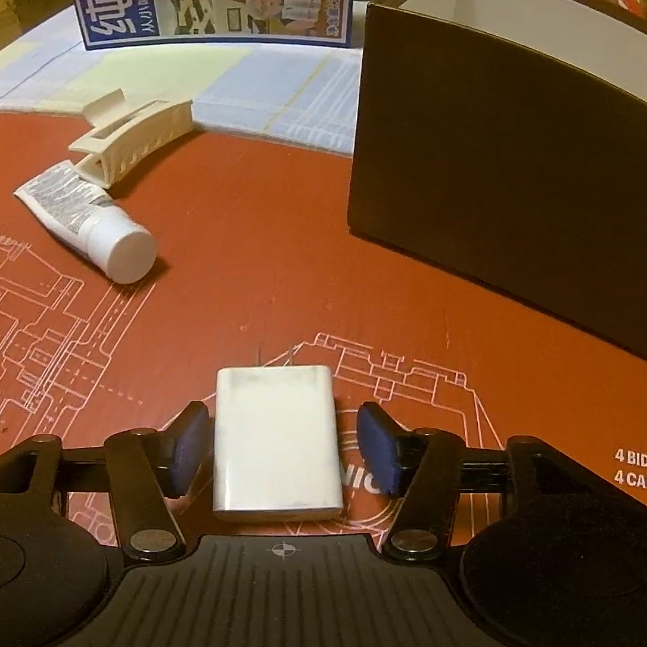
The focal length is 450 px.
If the image were cropped to keep only x >= width / 2, would the part of the brown box at <553, 204> be cut out?
no
If the right half of the photo were blacked out, could you still see the part of the brown box at <553, 204>?
no
